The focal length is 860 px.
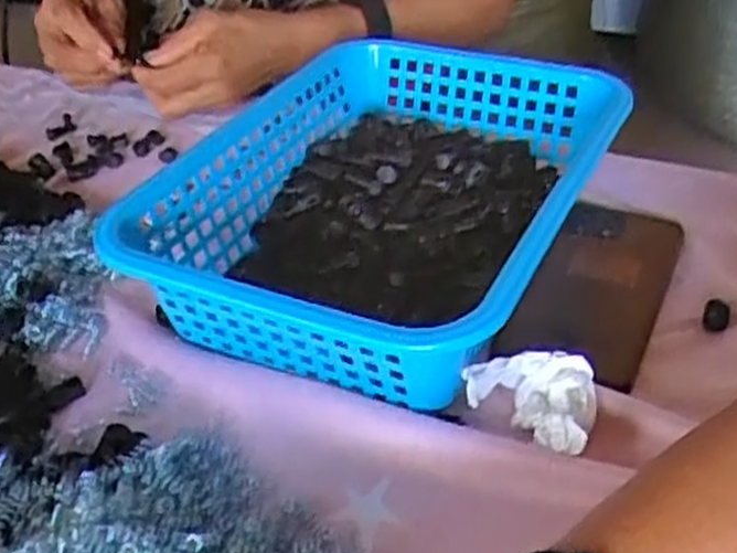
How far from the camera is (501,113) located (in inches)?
23.76

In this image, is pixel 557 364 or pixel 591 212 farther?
pixel 591 212

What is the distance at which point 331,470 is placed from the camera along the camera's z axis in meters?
0.41

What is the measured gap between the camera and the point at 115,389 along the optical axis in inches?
18.29

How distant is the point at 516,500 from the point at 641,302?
0.542ft

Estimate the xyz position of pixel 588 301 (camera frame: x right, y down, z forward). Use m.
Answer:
(0.127, 0.015, 0.490)

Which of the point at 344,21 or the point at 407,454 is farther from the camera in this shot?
the point at 344,21

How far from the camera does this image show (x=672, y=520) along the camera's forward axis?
30.1 cm

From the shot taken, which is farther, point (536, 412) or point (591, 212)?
point (591, 212)

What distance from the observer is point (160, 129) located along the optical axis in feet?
2.31

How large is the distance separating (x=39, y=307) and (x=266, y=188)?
153 millimetres

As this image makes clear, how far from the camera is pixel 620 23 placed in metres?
1.98

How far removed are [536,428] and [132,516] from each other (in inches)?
7.25

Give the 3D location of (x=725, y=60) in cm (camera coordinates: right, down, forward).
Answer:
(63.8, -38.6, 150.2)

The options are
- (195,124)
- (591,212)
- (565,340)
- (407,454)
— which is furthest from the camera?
(195,124)

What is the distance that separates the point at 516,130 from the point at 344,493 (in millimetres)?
308

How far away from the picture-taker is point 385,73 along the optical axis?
0.64 metres

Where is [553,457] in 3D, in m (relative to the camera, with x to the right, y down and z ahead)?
(0.084, 0.082, 0.389)

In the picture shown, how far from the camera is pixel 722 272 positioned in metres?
0.51

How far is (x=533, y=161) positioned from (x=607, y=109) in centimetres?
8.2

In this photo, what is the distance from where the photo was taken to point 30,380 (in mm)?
463

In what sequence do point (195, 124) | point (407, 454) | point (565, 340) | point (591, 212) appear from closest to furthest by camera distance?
point (407, 454)
point (565, 340)
point (591, 212)
point (195, 124)

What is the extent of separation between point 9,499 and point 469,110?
0.40m
